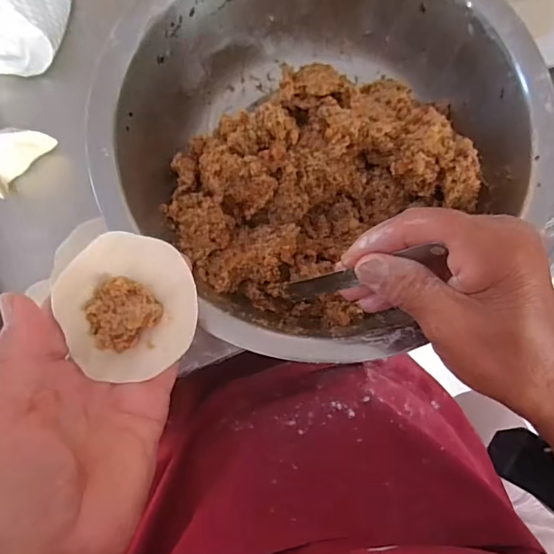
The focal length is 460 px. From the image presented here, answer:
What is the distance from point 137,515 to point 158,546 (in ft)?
0.556

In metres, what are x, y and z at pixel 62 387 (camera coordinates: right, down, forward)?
(-0.105, 0.056, 0.232)

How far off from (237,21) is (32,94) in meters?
0.179

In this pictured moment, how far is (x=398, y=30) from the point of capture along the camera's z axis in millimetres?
362

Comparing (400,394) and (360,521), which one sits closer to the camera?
(360,521)

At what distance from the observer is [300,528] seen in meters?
0.302

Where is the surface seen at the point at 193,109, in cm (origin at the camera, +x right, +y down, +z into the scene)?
(-6.2, -12.4, 37.1)

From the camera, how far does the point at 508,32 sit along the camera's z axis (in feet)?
1.009

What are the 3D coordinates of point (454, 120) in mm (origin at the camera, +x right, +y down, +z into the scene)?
(138, -119, 362)

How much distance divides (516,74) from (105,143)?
265 mm

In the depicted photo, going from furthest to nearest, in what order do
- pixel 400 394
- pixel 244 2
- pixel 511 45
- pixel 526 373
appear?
pixel 400 394 → pixel 244 2 → pixel 511 45 → pixel 526 373

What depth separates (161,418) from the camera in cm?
24.1

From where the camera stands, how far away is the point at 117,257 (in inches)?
9.75

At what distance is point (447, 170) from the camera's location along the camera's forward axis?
292mm

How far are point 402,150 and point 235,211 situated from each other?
11.9 centimetres

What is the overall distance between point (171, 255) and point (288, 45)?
22.4 cm

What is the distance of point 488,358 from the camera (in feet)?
0.638

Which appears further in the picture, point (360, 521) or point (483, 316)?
point (360, 521)

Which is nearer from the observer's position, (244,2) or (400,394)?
(244,2)

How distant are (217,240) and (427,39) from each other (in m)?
0.216

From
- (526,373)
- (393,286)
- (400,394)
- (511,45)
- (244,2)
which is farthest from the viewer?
(400,394)

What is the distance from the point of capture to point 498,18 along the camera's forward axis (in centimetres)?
31.1

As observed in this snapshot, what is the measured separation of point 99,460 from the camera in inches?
8.40
